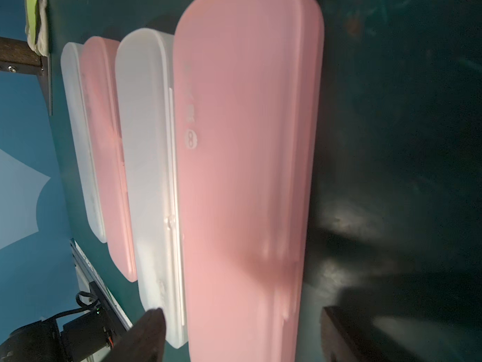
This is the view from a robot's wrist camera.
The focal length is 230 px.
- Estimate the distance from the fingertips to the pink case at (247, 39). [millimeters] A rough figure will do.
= 103
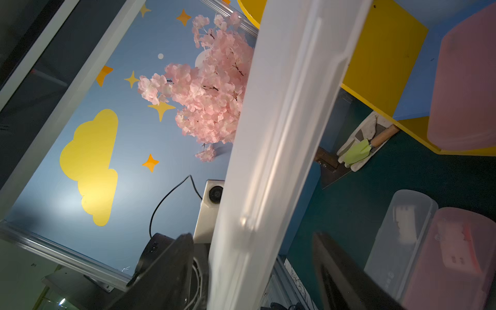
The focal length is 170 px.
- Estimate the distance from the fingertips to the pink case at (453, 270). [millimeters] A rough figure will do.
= 382
